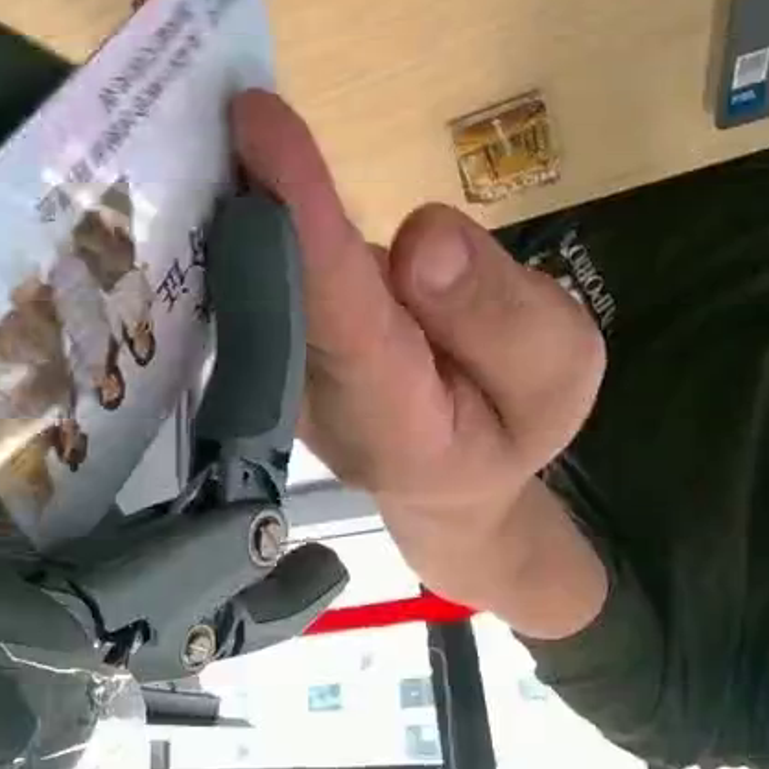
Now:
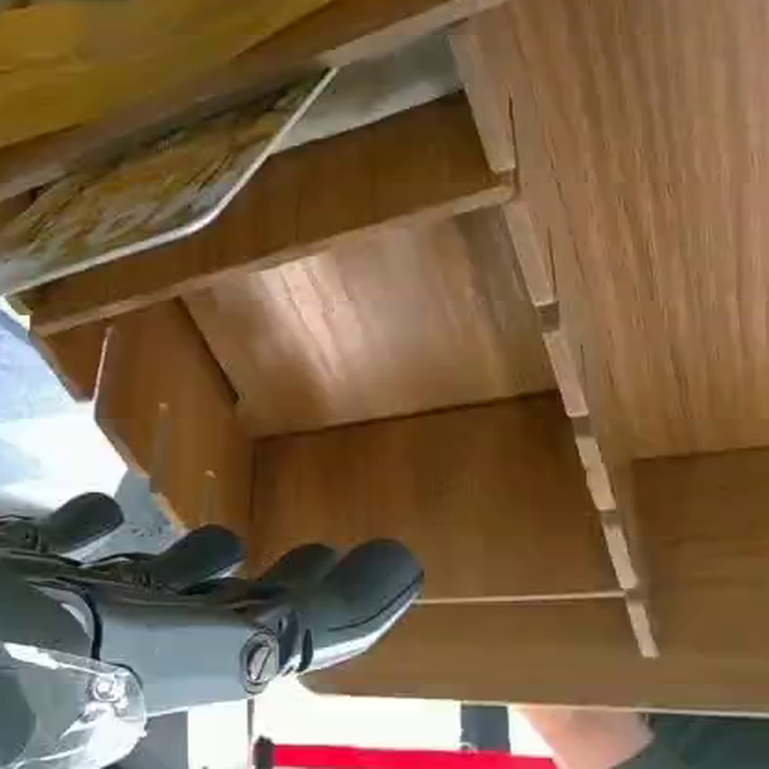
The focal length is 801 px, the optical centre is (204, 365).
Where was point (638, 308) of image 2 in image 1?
out of view
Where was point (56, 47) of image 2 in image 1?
out of view
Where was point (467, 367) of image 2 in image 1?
out of view
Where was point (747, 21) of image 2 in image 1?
out of view
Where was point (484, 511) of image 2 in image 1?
out of view
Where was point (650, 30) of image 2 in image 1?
out of view
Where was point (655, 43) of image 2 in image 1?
out of view
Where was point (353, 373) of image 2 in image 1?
out of view
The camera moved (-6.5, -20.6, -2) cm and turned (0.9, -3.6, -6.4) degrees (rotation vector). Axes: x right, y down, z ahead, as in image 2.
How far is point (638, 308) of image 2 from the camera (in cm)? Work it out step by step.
Same point in image 1: out of view, so can't triangulate
Depth by eye ≈ 17.6 cm
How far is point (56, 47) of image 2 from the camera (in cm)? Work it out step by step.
Same point in image 1: out of view, so can't triangulate
Depth by eye ≈ 16.3 cm
